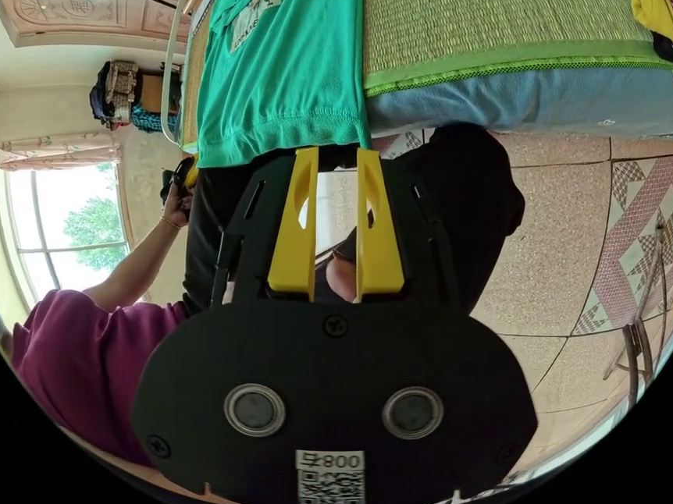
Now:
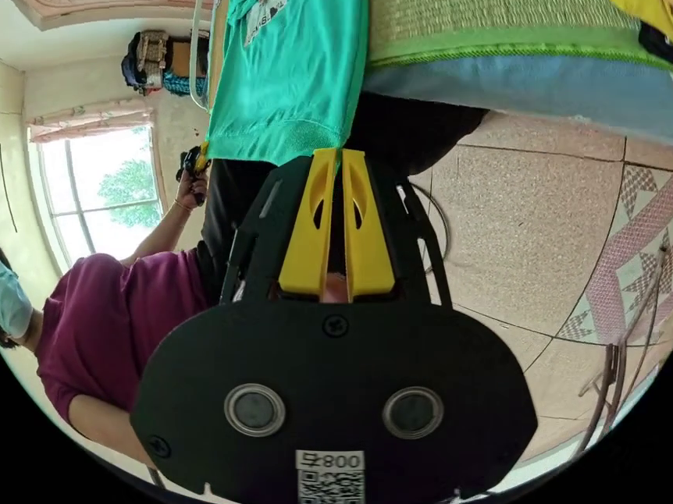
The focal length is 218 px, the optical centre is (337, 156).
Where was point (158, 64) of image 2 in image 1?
[126, 97]
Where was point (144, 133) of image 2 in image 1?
[109, 170]
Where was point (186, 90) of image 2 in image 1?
[156, 126]
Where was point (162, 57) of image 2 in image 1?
[131, 90]
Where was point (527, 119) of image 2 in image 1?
[517, 137]
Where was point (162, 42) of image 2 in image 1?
[131, 74]
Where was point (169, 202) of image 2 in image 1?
[138, 246]
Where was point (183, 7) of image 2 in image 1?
[155, 38]
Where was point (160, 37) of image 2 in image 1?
[130, 68]
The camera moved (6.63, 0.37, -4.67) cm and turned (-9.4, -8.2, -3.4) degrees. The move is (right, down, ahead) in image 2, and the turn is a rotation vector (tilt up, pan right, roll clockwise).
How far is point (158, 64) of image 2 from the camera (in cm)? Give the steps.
Match in image 1: (126, 97)
Lens distortion: too large to triangulate
Estimated depth: about 148.1 cm
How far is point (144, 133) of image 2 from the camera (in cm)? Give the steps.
Match in image 1: (109, 170)
Lens distortion: too large to triangulate
Estimated depth: about 203.7 cm
